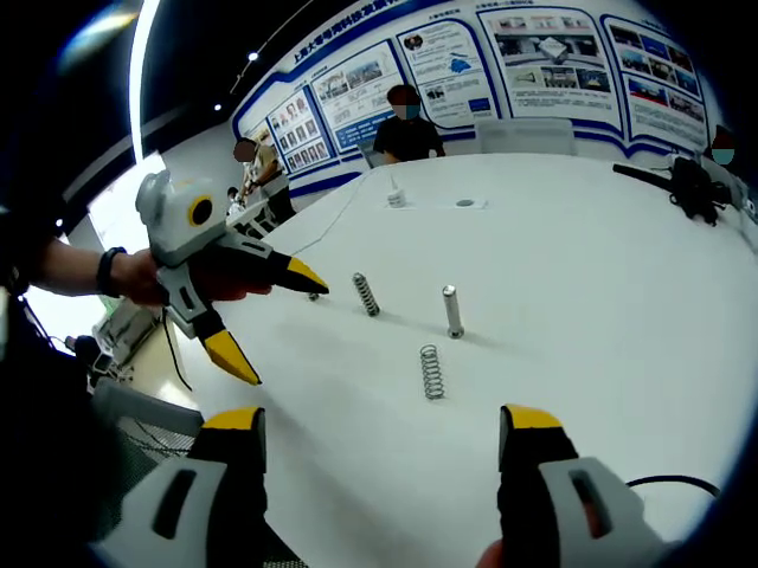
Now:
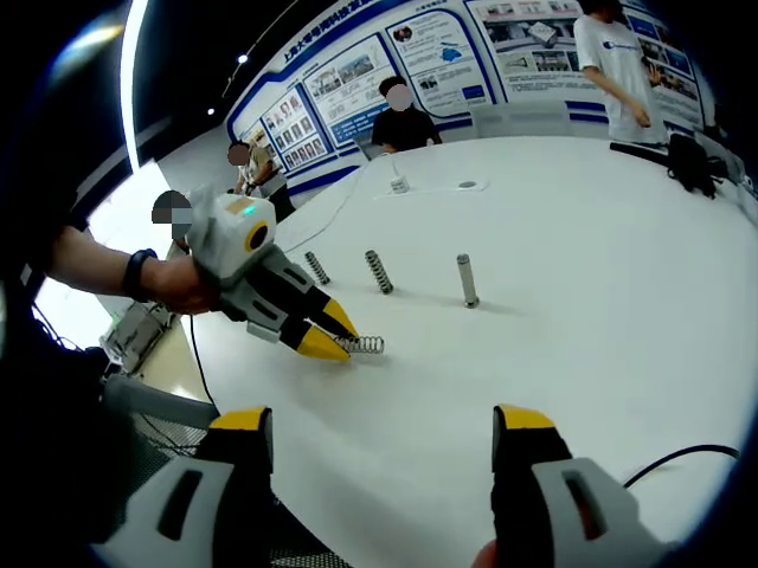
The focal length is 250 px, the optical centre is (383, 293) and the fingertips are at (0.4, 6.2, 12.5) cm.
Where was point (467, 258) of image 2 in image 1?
[453, 291]
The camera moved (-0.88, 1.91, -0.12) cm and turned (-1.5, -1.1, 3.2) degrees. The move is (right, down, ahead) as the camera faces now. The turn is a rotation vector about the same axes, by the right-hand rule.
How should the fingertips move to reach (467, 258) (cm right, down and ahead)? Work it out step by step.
Match in image 1: (453, 291)
Lens distortion: too large to triangulate
Estimated depth ≈ 20.9 cm
Right of the camera ≈ 7.3 cm
Down from the camera ≈ -3.1 cm
Offset = (right, down, depth) - fingertips = (7.3, -3.1, 20.9) - (0.4, 6.2, 12.5) = (6.9, -9.3, 8.4) cm
Is that point where the fingertips would close? no
